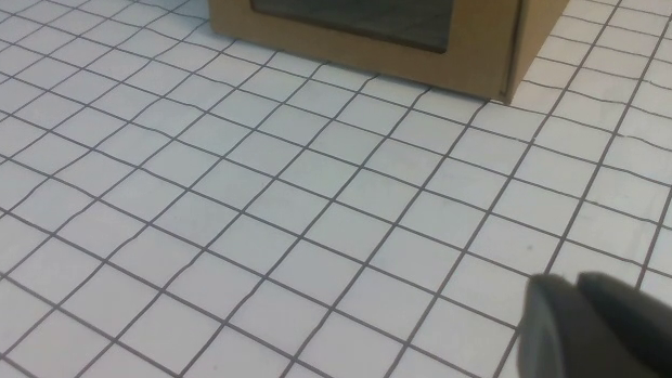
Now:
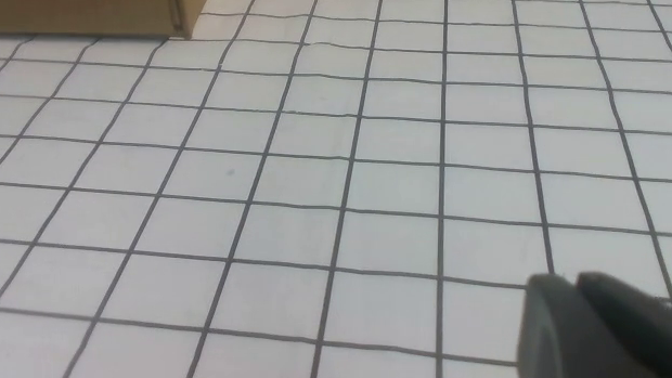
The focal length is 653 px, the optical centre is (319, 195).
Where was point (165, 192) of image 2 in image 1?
[470, 249]
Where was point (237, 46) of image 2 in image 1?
[552, 122]
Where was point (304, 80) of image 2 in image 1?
[611, 173]
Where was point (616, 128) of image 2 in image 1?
out of view
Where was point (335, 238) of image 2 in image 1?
hidden
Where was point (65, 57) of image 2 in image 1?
[402, 101]
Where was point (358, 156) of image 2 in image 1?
[651, 265]
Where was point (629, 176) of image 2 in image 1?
out of view
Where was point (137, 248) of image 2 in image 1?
[443, 293]
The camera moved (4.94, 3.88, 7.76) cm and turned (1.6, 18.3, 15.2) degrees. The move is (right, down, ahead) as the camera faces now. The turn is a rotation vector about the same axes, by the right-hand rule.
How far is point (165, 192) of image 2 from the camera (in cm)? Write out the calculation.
Same point in image 1: (470, 249)
Lens distortion: small
Without the rotation = (470, 249) rotated by (-1.6, -18.3, -15.2) degrees = (272, 253)
Shift in x = 272 - 165 = 107 px
Pixels from centre = 272 - 319 = -47 px
Depth = (focal length · move right - pixels from centre · move ahead) / shift = (653 · 4.94 - (-47) · 7.76) / 107 = (3225.82 - (-364.72)) / 107 = 3590.54 / 107 = 33.6 cm
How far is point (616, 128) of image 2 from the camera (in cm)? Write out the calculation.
Same point in image 1: out of view, so can't triangulate
Depth by eye ≈ 36.4 cm
